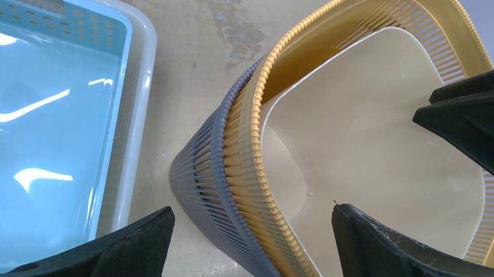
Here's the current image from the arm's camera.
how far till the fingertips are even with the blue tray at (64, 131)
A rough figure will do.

18 cm

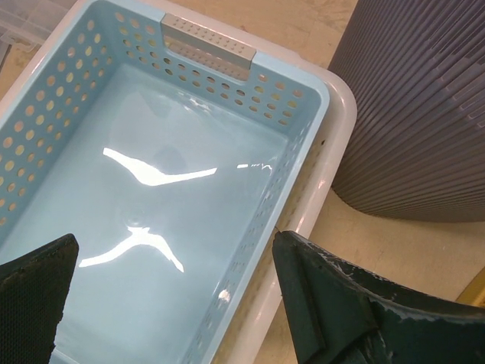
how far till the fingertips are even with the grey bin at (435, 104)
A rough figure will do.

7 cm

